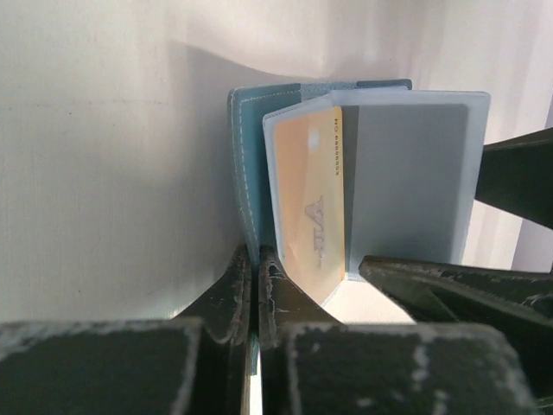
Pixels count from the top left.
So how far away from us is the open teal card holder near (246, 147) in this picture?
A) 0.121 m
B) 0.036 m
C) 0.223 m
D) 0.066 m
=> A
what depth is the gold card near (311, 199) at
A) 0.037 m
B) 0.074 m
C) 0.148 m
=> C
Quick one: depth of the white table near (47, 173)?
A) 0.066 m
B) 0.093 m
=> B
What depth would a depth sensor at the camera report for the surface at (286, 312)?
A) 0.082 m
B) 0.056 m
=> A
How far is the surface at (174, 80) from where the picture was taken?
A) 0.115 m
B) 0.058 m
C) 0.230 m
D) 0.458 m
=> A
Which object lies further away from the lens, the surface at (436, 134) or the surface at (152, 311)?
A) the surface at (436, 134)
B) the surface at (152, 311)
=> A
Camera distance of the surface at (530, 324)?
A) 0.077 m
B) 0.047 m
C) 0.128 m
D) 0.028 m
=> C
